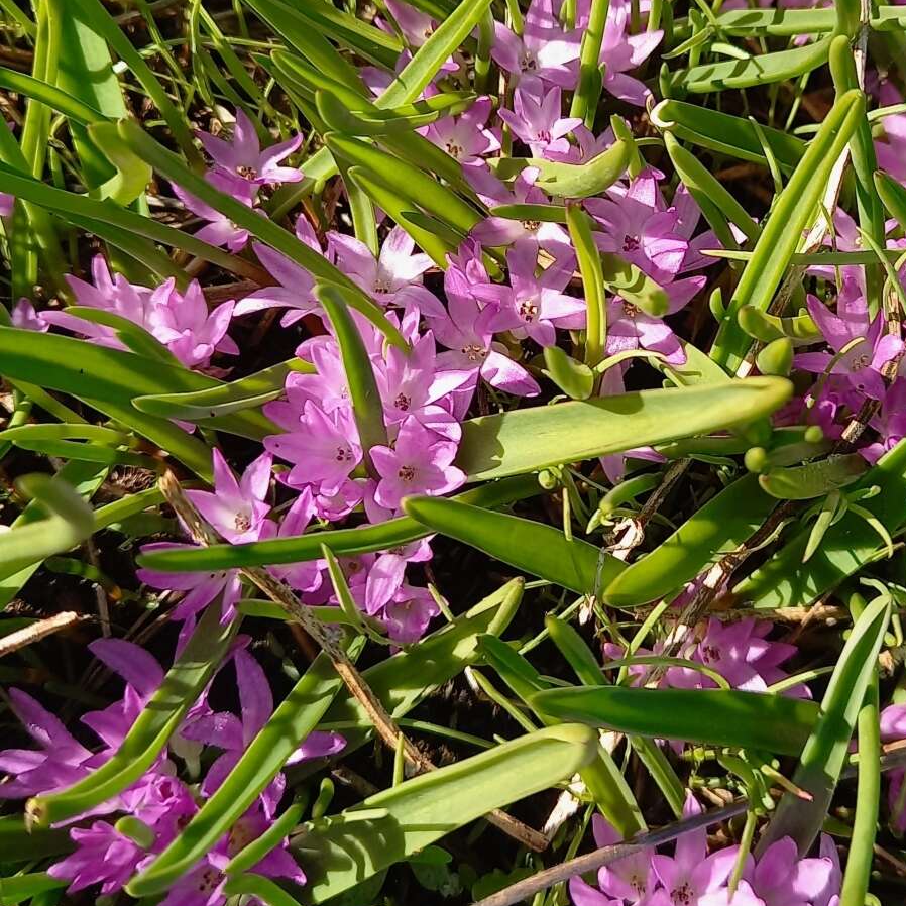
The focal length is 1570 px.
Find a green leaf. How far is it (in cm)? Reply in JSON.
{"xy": [311, 715], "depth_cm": 31.2}
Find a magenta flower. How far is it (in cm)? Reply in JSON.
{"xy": [151, 314], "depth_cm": 33.8}
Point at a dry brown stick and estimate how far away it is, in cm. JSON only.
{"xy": [522, 893], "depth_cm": 29.4}
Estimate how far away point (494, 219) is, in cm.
32.7
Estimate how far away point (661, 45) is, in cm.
37.3
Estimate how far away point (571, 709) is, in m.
0.27
